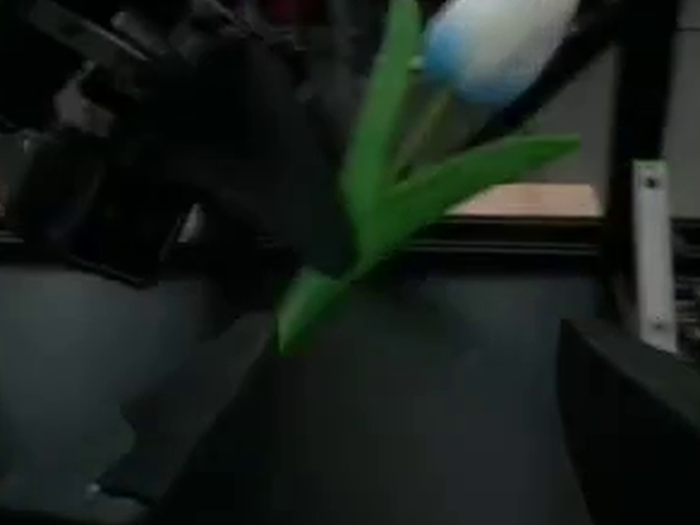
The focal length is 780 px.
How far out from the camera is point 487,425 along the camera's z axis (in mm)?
528

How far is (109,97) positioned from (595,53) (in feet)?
1.476

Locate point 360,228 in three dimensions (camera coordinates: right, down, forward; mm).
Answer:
(3, -11, 247)

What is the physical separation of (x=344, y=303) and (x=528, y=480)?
0.242 meters

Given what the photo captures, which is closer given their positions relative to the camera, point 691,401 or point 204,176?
point 691,401

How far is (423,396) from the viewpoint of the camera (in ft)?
1.829

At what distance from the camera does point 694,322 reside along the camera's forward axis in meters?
0.646

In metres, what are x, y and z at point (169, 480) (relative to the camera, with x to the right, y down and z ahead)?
(-0.015, 0.018, 0.064)

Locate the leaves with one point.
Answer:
(303, 305)

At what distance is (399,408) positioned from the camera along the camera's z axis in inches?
21.61

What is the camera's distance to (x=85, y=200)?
25.4cm

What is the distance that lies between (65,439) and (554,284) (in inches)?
16.16

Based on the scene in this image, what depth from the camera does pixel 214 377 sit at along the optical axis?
8.5cm

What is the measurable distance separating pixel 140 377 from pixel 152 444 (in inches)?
21.72

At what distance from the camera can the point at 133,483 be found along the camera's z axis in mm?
63

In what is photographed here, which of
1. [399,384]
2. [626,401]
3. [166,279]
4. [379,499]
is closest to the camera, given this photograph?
[626,401]

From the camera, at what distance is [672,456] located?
0.251ft

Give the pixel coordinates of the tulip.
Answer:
[502,22]

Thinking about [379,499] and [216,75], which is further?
[379,499]
